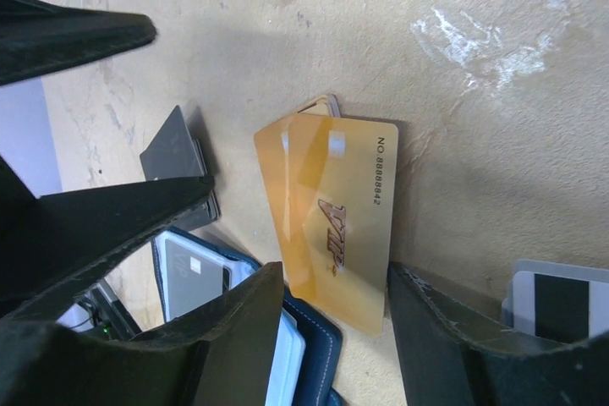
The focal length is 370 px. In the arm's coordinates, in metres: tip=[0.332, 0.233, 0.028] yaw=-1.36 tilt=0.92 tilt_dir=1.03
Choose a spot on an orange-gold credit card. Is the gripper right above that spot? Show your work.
Orange-gold credit card: pixel (326, 156)
Spot straight below the gripper: (351, 266)
Gap right in the picture ≈ -0.012 m
Gap up in the picture ≈ 0.045 m
Picture right, in the arm's axes = (cos(yaw), sin(yaw)) = (cos(-1.36), sin(-1.36)) = (0.209, -0.978)
Picture up, in the arm's axes = (-sin(yaw), cos(yaw)) = (0.978, 0.209)
Move = gap right · picture right + gap up · picture up = -0.012 · (0.209, -0.978) + 0.045 · (0.978, 0.209) = (0.042, 0.021) m
Goal = tip + move = (0.332, 0.233) + (0.042, 0.021) = (0.374, 0.254) m
Length of the move = √(0.042² + 0.021²) = 0.047 m
Lined up (within 0.02 m)? 0.047 ≥ 0.02, so no
